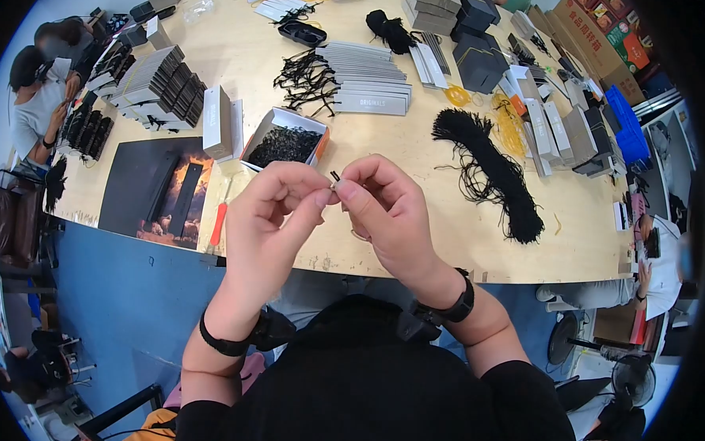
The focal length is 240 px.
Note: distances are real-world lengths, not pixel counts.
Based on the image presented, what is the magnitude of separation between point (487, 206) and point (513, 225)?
6.9 centimetres

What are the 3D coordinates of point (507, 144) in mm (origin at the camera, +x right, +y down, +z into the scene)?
(330, -161, 420)

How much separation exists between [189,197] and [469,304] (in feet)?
1.409

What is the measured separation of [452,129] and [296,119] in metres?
0.277

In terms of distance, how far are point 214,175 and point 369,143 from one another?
25.8cm

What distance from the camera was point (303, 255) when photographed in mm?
340

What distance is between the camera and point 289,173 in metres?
0.161

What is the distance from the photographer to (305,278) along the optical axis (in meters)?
0.487

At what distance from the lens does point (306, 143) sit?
35.9cm

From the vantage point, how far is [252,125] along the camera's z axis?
366 millimetres

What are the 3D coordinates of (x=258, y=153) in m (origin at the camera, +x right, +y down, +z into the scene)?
(-0.146, -0.105, 0.351)

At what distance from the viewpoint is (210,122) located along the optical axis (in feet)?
1.005

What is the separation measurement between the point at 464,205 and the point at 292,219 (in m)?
0.317

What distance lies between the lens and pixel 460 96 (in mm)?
421

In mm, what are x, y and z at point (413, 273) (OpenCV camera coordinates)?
(51, 44, 196)

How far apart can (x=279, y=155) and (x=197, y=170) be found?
14.7 centimetres

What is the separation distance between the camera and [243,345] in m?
0.218

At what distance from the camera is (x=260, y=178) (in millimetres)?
157
